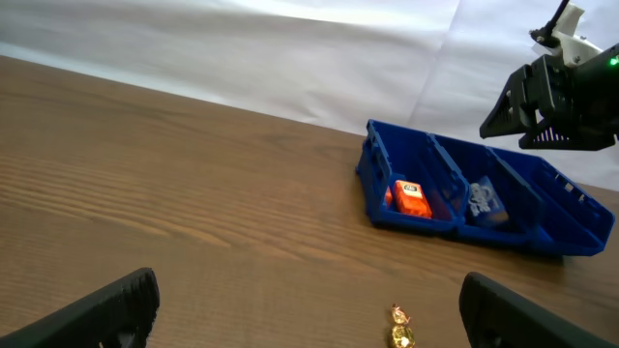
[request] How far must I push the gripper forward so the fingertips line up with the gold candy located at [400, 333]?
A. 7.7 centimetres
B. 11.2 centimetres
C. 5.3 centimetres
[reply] B
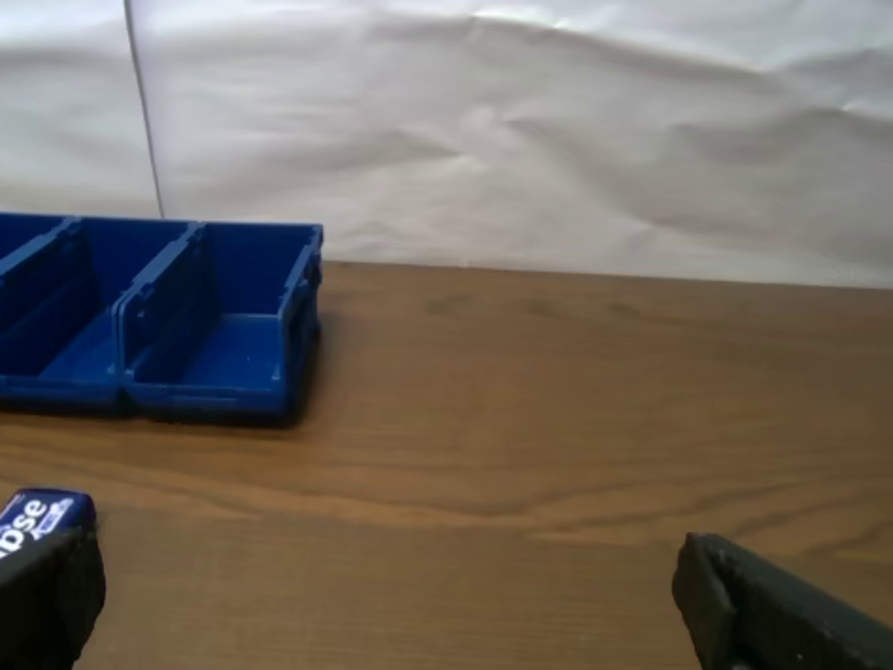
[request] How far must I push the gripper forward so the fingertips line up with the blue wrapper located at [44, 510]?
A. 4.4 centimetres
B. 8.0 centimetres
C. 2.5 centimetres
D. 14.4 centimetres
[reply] D
